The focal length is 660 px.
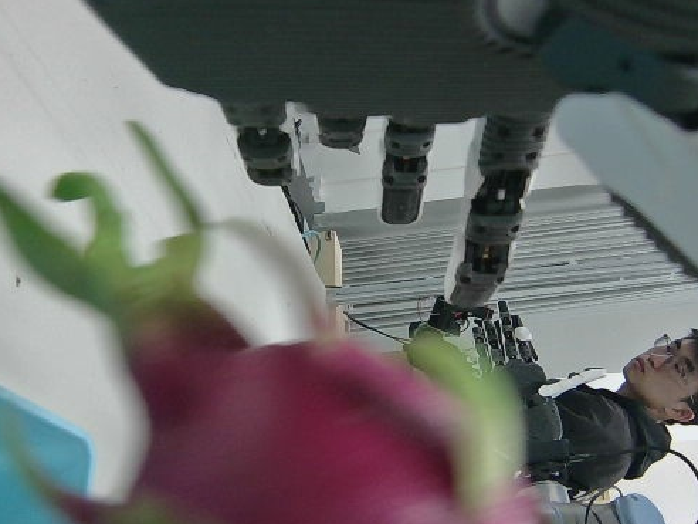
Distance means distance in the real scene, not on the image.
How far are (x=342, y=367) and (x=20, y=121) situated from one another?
1.176ft

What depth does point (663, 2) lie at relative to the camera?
0.211ft

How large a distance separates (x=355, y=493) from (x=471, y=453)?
30 mm

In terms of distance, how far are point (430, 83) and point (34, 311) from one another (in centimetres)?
39.9

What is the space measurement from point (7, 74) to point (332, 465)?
1.277ft

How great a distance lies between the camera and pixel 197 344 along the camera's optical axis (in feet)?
0.661

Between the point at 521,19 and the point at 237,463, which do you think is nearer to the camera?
the point at 521,19

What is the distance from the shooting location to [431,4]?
7.9cm

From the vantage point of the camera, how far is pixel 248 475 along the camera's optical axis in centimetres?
15.8

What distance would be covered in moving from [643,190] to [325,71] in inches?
1.84

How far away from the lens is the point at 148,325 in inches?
8.38

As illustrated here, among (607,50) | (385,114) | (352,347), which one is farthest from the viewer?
(352,347)

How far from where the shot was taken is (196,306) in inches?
8.78

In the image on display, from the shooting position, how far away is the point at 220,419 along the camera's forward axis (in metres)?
0.172

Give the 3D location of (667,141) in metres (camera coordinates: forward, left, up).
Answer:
(0.080, -0.039, 0.015)

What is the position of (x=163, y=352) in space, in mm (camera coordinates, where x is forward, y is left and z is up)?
(201, 57, -28)

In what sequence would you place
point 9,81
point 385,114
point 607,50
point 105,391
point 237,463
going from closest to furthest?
1. point 607,50
2. point 385,114
3. point 237,463
4. point 9,81
5. point 105,391

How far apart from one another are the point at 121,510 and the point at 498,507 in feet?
0.324

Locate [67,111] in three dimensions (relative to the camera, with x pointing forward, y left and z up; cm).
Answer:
(49.1, 21.0, 11.2)

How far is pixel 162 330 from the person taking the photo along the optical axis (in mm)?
210

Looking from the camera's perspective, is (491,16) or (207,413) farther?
(207,413)

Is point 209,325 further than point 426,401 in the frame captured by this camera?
Yes

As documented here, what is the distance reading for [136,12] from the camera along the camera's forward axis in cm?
8.5
